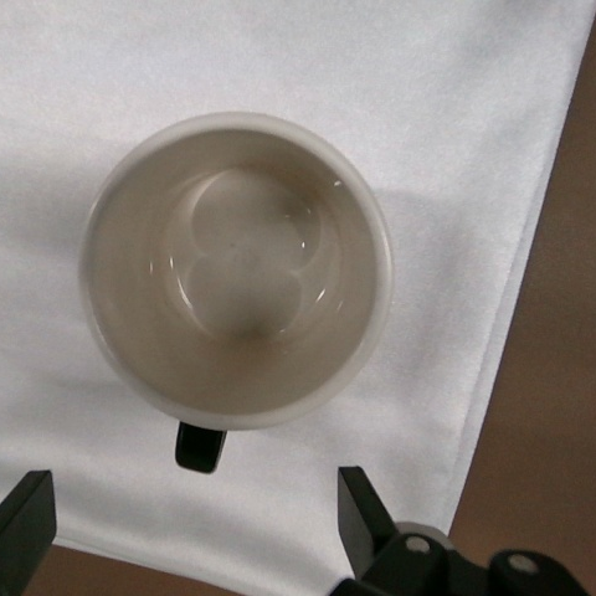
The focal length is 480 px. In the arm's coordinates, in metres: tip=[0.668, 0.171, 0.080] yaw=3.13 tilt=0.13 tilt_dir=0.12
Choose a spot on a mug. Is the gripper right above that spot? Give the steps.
Mug: at (235, 260)
Where the gripper would land: (207, 448)
Gap right in the picture ≈ 0.006 m
Gap up in the picture ≈ 0.069 m
Picture right, in the arm's axes = (cos(yaw), sin(yaw)) = (cos(3.13), sin(3.13)) = (-1.000, 0.012)
Picture up, in the arm's axes = (-sin(yaw), cos(yaw)) = (-0.012, -1.000)
Move = gap right · picture right + gap up · picture up = 0.006 · (-1.000, 0.012) + 0.069 · (-0.012, -1.000) = (-0.007, -0.069) m
Target = tip + move = (0.668, 0.171) + (-0.007, -0.069) = (0.661, 0.102) m
Distance to move = √((-0.007)² + (-0.069)²) = 0.069 m
Lined up (within 0.02 m)? 0.069 ≥ 0.02, so no
